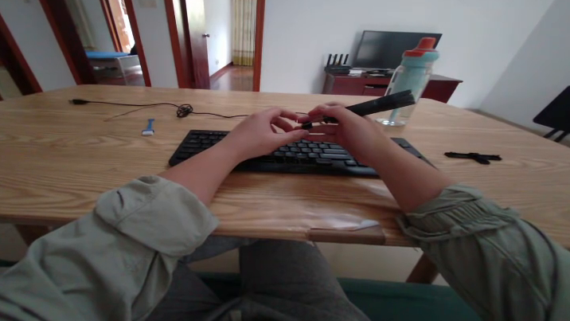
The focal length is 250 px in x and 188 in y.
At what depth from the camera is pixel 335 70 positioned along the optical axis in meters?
2.418

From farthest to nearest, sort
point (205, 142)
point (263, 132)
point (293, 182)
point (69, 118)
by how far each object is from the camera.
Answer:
point (69, 118), point (205, 142), point (293, 182), point (263, 132)

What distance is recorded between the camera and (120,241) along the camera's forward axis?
19.2cm

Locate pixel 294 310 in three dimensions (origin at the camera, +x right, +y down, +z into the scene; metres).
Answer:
(0.011, 0.290, 0.379)

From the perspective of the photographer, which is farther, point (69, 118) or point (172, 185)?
point (69, 118)

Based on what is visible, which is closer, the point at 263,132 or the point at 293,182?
the point at 263,132

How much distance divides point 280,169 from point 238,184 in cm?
7.4

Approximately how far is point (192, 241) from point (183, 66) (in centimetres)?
286.3

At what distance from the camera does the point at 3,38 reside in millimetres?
1675

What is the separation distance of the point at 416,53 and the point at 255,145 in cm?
45.5

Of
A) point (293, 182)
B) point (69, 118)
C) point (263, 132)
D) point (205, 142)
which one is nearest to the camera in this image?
point (263, 132)

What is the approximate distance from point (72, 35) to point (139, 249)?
10.781 ft

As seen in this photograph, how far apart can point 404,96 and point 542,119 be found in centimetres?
282.2

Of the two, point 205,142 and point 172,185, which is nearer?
point 172,185

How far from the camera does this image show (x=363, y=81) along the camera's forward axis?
2419 millimetres

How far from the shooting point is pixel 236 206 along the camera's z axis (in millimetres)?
310

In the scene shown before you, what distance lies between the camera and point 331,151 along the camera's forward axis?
430 mm

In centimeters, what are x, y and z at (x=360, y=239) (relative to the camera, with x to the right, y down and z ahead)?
(8.2, 11.5, 29.1)

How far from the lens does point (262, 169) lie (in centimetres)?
38.0

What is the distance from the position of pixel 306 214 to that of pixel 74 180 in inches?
13.04

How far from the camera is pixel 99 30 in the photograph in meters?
4.839

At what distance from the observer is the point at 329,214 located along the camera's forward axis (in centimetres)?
31.6

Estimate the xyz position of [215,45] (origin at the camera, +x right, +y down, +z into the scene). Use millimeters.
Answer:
(-1353, -2946, 4488)
